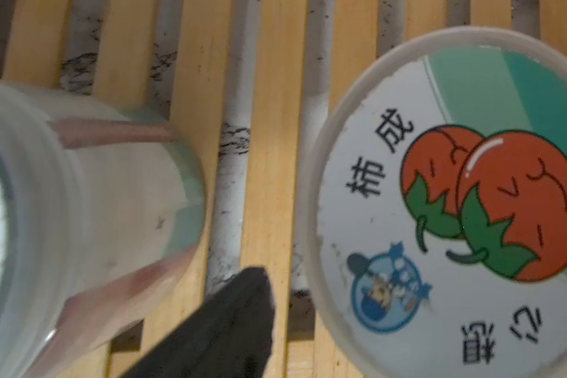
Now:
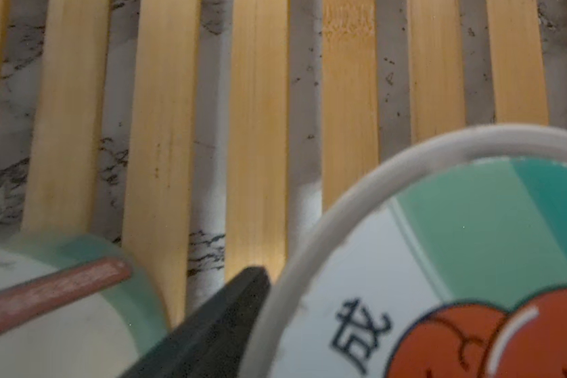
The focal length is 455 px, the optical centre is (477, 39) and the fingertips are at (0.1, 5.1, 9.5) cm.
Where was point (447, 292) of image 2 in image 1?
[450, 117]
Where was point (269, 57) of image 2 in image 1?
out of view
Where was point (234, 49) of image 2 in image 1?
out of view
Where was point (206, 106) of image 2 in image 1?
[238, 24]
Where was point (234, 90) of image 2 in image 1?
[263, 11]
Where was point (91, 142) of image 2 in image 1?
[147, 41]
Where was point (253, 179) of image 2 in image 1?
[275, 82]
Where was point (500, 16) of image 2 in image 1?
out of view
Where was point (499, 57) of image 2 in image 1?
[477, 8]
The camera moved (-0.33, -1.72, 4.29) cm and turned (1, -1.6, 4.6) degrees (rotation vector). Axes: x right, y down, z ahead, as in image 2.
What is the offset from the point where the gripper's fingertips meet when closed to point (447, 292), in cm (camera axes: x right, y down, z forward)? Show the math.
Match in image 1: (450, 117)
Lens distortion: small
Without the rotation = (450, 117) rotated by (-1, 1.6, -4.6) degrees = (469, 127)
Parallax in y = 127 - 292 = -165 px
Pixels from centre = 127 - 39 = 88 px
Depth = (focal length · move down - pixels from centre · move ahead) / parallax = (455 · (-1.72) - 88 · 4.29) / (-165) = (-782.6 - 377.52) / (-165) = -1160.12 / (-165) = 7.0 cm
Right of the camera ≈ -0.5 cm
Down from the camera ≈ 3.6 cm
Offset = (right, down, depth) - fingertips = (-0.5, 3.6, 7.0) - (0.1, 5.1, 9.5) = (-0.6, -1.5, -2.5) cm
Between the fingers? no
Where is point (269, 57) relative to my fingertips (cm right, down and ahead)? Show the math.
Match in image 1: out of view, so can't triangulate
Depth by eye ≈ 16.2 cm
Right of the camera = (x - centre x) · depth / focal length = (269 - 477) · 16.2 / 455 = -7.4 cm
Down from the camera = (y - centre y) · depth / focal length = (57 - 39) · 16.2 / 455 = 0.6 cm
Offset = (right, down, depth) - fingertips = (-7.4, 0.6, 16.2) - (0.1, 5.1, 9.5) = (-7.5, -4.5, 6.7) cm
Between the fingers? no
